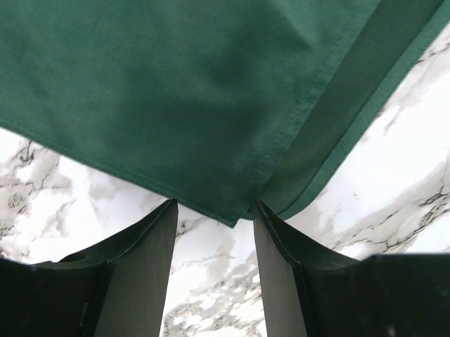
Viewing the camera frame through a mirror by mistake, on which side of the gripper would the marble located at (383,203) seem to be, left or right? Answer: left
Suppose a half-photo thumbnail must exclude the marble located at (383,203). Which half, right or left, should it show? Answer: left
